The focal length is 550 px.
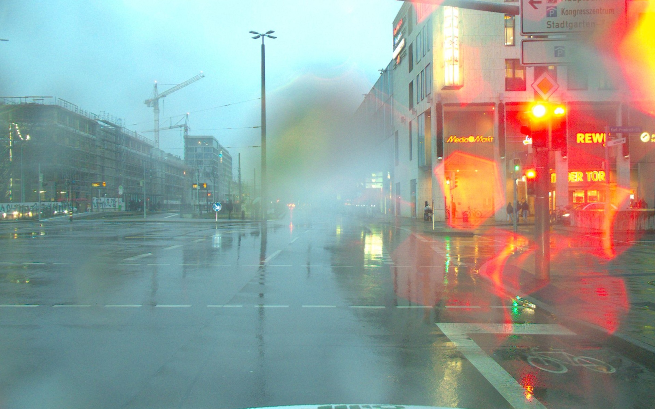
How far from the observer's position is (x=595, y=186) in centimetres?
5088

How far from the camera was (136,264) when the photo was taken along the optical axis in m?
12.7

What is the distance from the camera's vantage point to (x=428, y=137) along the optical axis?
48.7 metres

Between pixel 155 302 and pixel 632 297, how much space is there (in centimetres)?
729

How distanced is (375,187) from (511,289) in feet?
155

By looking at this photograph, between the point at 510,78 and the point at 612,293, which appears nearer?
the point at 612,293

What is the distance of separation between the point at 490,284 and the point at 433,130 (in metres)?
36.1

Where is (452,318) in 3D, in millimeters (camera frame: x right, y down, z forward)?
(1583, 1481, 7297)

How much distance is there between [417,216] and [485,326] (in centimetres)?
4512

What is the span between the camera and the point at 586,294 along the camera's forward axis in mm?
8775

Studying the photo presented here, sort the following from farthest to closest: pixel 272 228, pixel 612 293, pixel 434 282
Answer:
pixel 272 228
pixel 434 282
pixel 612 293

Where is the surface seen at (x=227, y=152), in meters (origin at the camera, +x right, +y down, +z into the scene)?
(-7.49, -3.31, 39.25)

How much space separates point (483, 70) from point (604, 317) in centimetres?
539

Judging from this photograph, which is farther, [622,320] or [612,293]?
[612,293]

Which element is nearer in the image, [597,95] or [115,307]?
[115,307]

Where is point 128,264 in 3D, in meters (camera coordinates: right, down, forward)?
(-4.67, 1.39, 12.59)

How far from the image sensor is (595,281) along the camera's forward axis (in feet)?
33.7

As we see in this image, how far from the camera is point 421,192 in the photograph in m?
51.1

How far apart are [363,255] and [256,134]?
2175cm

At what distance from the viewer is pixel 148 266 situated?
12590 mm

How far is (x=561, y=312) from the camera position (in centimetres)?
772

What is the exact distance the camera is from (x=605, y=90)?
149ft

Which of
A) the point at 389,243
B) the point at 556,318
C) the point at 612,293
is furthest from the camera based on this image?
the point at 389,243
